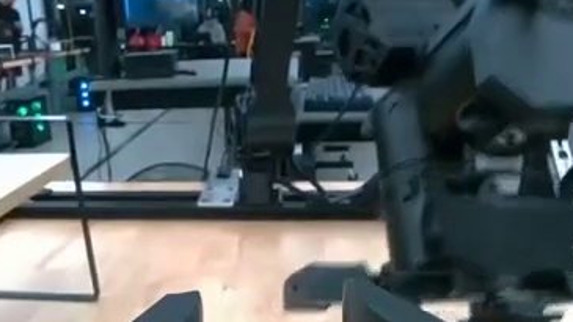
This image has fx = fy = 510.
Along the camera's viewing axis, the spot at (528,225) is 247 millimeters out.
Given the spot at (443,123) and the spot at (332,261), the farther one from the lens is the spot at (332,261).
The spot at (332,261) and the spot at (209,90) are 601 millimeters apart.
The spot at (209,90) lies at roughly 1065 millimeters from the camera.
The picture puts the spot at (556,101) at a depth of 237 millimeters.
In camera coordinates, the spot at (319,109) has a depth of 1117 millimeters.
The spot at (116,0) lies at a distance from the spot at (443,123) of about 934 millimeters.
